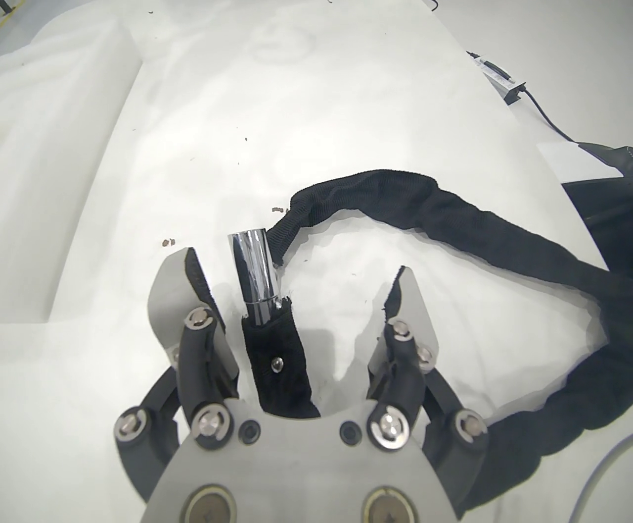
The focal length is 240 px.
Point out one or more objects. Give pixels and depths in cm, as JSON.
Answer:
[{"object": "small black power adapter", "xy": [499, 80], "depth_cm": 96.8}, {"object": "chrome cylinder", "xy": [252, 268], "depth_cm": 11.2}]

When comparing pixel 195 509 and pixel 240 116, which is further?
pixel 240 116

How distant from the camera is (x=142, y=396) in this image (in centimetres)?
12.8

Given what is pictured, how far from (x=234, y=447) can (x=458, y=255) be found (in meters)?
0.154

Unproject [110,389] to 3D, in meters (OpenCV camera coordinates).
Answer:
(-0.112, 0.072, 0.130)

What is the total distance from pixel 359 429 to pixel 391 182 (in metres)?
0.130

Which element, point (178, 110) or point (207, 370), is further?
point (178, 110)

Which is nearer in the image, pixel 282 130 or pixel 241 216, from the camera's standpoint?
pixel 241 216

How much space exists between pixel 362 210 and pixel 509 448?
5.55 inches

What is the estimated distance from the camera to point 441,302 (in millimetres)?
136

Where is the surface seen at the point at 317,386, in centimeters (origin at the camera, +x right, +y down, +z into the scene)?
(0.8, 6.4, 12.5)

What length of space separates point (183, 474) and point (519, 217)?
0.714 ft

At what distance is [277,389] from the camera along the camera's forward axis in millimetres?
114

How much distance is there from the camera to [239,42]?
25.3 centimetres

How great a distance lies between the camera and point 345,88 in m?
0.212

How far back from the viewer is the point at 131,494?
4.32 inches

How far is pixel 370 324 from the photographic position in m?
0.135

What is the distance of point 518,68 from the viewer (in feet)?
3.614
